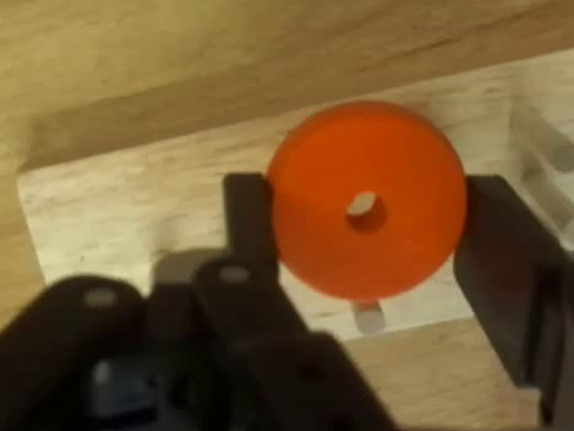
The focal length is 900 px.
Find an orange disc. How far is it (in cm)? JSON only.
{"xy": [369, 183], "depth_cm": 16.6}
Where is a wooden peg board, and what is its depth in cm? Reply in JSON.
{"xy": [124, 203], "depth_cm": 19.6}
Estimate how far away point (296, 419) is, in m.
0.09
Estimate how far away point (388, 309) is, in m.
0.20
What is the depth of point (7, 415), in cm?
9.6
